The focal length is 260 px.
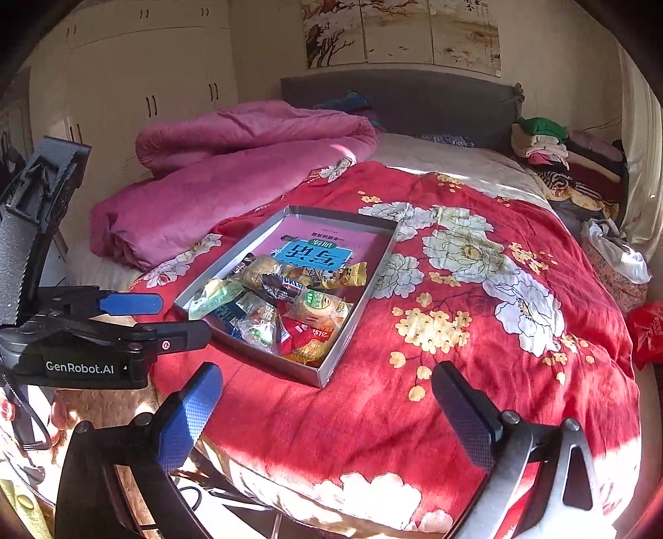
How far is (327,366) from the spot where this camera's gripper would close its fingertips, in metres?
0.111

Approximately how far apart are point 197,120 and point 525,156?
1841 millimetres

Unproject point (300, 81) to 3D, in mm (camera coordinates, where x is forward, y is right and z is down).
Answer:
(1826, -273, -1998)

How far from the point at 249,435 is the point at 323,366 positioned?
10.3 cm

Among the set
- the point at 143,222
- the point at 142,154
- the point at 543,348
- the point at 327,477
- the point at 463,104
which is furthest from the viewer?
the point at 463,104

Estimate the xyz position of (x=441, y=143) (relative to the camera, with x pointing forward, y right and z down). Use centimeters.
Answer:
(143.0, 78.1, -101.8)

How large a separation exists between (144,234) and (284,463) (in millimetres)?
456

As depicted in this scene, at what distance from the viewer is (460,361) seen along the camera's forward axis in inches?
9.49

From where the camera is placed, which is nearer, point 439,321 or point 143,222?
point 439,321

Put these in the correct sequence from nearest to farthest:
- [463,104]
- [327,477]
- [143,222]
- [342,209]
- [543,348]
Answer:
[327,477] → [543,348] → [143,222] → [342,209] → [463,104]

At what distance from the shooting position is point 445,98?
1.421 meters

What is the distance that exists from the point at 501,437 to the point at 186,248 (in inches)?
22.30

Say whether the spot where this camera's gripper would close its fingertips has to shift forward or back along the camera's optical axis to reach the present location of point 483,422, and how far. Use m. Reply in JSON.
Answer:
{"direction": "back", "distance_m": 0.065}

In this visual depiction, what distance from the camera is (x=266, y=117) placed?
779 millimetres

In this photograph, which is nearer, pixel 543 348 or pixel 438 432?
pixel 438 432

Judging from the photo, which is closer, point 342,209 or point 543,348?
point 543,348

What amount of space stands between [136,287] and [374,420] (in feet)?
1.463

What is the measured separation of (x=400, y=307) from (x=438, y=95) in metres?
2.076

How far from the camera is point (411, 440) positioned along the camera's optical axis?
0.188 metres

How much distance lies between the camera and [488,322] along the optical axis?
0.263 metres

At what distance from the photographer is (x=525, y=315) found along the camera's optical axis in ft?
0.856

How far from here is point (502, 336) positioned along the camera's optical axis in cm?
24.9

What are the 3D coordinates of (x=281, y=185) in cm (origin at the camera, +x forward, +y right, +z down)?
(60.3, -12.1, -26.6)

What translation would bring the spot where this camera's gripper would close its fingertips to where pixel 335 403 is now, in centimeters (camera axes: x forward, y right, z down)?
(9.5, 0.5, 7.0)

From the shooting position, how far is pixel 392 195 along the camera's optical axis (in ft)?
1.929

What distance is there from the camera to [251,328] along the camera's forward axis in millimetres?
254

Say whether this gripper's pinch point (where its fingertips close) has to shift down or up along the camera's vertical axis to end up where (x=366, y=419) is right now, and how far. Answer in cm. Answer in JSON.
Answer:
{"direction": "down", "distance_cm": 8.3}
